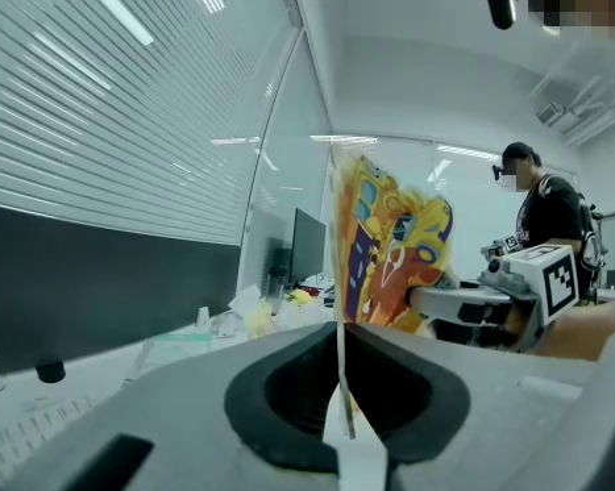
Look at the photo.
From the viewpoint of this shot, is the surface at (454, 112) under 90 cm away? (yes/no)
no
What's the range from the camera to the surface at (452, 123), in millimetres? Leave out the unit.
1716
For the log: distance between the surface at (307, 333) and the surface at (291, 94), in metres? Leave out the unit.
1.331
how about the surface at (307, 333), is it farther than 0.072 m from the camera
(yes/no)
yes
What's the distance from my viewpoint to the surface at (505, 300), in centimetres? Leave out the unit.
13.2
